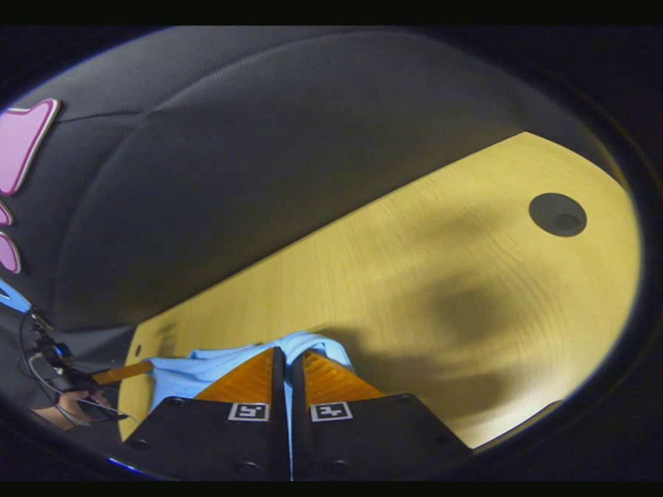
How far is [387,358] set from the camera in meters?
0.19

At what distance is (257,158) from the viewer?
0.700ft

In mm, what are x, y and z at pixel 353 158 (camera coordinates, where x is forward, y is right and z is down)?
(248, 29, -114)

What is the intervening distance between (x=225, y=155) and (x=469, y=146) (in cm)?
32.0

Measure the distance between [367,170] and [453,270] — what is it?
0.16 m

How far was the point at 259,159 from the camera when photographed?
0.21 meters

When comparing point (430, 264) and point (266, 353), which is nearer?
point (266, 353)

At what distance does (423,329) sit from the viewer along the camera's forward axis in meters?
0.19

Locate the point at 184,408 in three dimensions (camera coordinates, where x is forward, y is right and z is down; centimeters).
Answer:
(5.2, -4.7, 6.4)

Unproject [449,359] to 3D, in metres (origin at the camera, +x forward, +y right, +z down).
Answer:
(0.156, 0.101, 0.098)

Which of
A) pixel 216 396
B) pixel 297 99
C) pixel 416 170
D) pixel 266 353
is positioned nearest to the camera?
pixel 216 396

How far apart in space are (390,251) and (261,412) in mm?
238

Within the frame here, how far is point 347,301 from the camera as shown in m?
0.26

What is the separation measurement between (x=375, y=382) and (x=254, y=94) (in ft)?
0.98

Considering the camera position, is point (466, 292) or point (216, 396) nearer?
point (216, 396)

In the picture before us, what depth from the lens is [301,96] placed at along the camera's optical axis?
0.17m

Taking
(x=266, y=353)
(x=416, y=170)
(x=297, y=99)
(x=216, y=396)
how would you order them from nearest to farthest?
(x=216, y=396) < (x=266, y=353) < (x=297, y=99) < (x=416, y=170)

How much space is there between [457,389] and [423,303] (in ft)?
0.31

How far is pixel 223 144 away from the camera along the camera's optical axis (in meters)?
0.18

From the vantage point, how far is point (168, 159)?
0.561 ft

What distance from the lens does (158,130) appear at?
141 millimetres

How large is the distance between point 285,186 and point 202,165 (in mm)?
97
